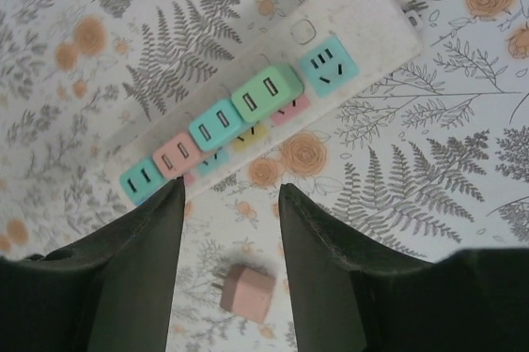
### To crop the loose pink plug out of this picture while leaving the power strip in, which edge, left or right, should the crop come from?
left

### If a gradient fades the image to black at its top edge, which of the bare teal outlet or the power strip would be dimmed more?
the power strip

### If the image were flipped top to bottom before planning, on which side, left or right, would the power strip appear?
right

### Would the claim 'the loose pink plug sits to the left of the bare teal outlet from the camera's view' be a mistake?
no

